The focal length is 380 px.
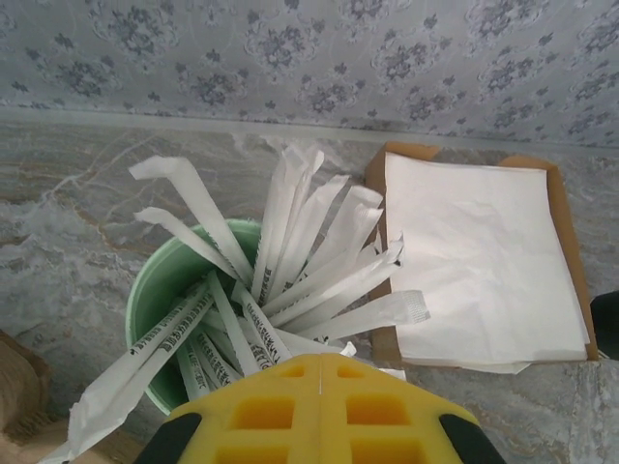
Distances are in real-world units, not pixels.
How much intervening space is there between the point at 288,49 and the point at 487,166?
0.250 metres

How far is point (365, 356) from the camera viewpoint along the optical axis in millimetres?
362

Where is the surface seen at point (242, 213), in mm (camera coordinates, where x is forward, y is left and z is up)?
(376, 71, 19)

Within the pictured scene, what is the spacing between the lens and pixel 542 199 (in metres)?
0.416

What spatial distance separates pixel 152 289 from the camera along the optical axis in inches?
8.27

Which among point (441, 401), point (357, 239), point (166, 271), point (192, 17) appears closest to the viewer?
point (441, 401)

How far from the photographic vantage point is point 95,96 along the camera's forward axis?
0.366 metres

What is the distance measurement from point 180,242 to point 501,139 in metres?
0.463

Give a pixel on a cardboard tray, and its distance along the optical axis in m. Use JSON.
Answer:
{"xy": [564, 232], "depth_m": 0.404}

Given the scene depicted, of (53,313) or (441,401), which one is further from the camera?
(53,313)

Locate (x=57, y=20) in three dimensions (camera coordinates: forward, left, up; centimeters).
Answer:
(28.4, 19.4, 16.0)

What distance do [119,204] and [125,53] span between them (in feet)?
0.431

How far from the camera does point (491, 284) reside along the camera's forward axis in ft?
1.210

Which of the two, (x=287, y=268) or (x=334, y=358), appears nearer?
(x=334, y=358)

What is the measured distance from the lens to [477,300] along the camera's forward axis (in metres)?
0.360

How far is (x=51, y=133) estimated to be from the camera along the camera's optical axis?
356 millimetres

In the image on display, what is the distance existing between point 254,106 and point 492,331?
326 millimetres

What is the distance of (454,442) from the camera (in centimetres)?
5.5
